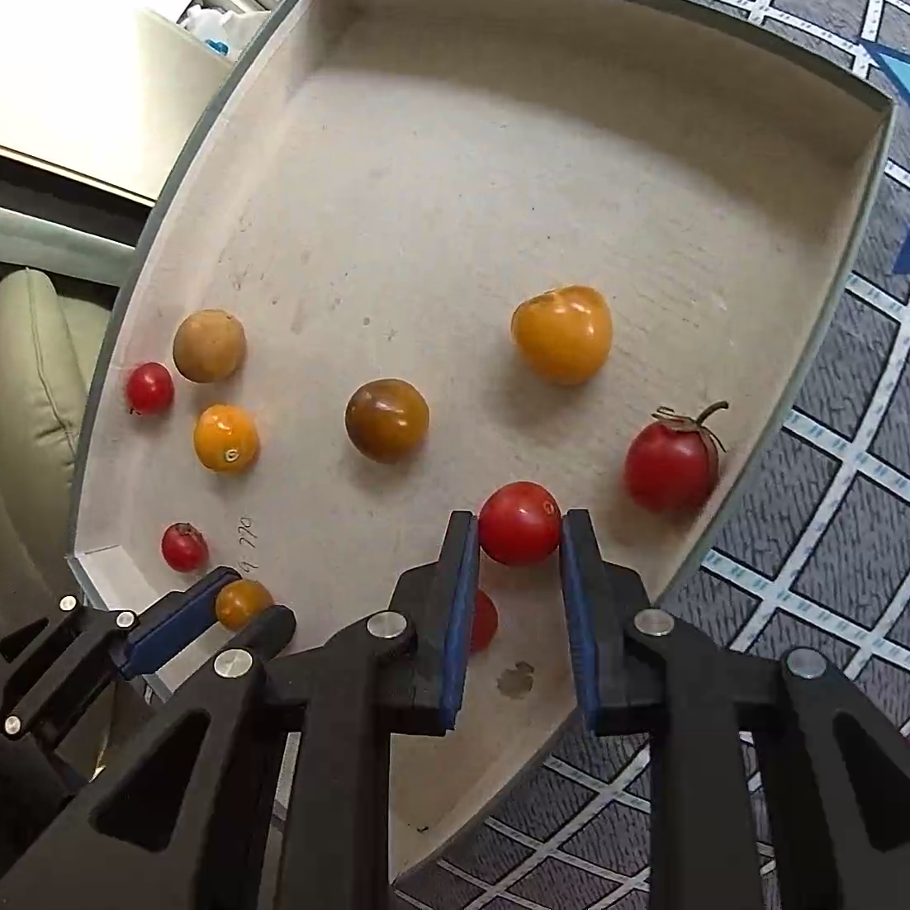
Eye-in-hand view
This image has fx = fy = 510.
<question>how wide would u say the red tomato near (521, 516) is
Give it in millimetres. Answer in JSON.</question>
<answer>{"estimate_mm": 19}</answer>
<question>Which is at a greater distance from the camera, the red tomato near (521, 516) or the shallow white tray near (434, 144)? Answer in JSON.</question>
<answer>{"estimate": "shallow white tray"}</answer>
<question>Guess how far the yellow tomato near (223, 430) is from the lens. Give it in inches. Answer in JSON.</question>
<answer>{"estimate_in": 5.8}</answer>
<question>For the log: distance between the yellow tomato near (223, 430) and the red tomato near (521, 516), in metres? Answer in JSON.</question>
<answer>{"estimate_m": 0.105}</answer>
